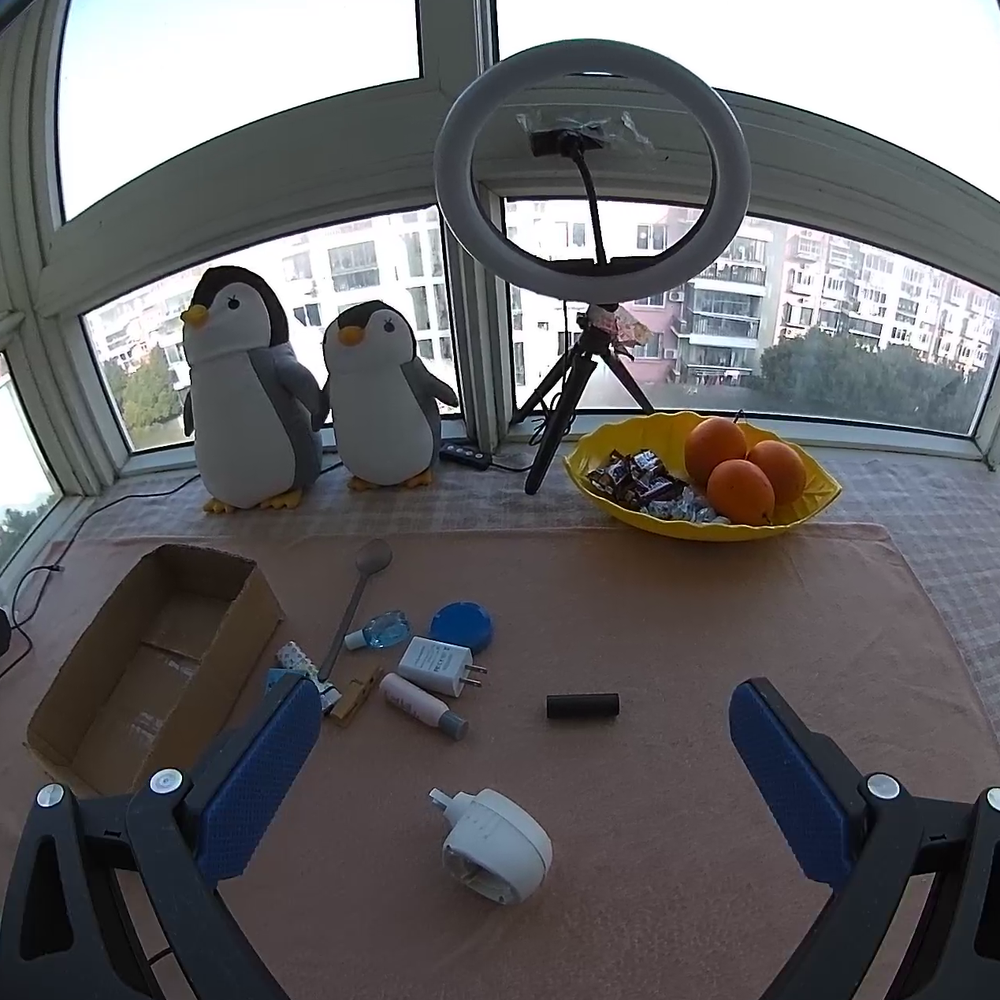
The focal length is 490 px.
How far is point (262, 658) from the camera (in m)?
0.376
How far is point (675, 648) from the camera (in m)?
0.371
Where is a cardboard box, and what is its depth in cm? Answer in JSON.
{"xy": [150, 659], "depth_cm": 36.5}
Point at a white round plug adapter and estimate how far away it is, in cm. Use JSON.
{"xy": [495, 844], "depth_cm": 21.8}
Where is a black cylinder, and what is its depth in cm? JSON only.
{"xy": [581, 708], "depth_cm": 32.6}
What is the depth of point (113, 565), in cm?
47.7
